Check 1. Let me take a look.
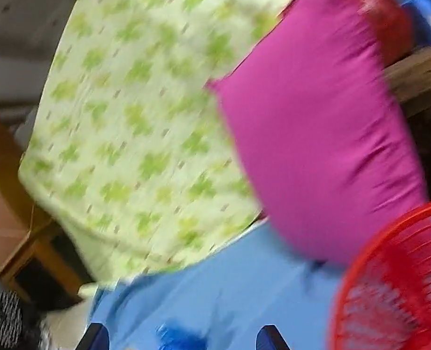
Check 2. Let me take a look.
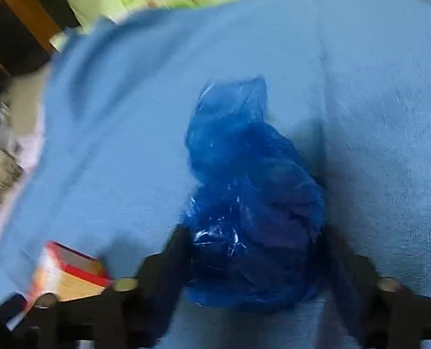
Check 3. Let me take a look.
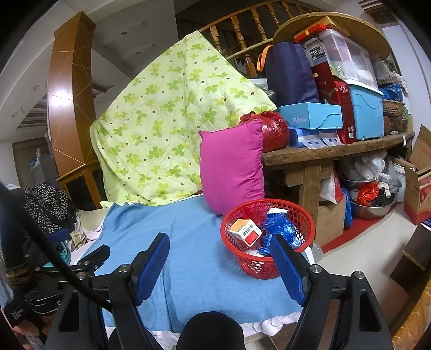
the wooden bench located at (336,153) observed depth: 23.0 inches.
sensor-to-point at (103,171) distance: 47.2 inches.
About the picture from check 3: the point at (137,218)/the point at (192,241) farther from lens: The point at (137,218).
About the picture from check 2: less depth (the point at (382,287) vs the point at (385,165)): The point at (382,287).
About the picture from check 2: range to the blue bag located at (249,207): 4.1 inches.
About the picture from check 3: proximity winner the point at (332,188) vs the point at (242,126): The point at (242,126).
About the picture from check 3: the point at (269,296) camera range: 13.6 inches.
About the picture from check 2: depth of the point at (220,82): 10.6 inches.
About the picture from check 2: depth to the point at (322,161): 6.2 inches.
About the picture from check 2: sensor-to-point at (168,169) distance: 9.2 inches.
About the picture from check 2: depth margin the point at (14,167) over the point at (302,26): 11.2 inches.
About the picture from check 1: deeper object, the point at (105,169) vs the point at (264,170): The point at (105,169).
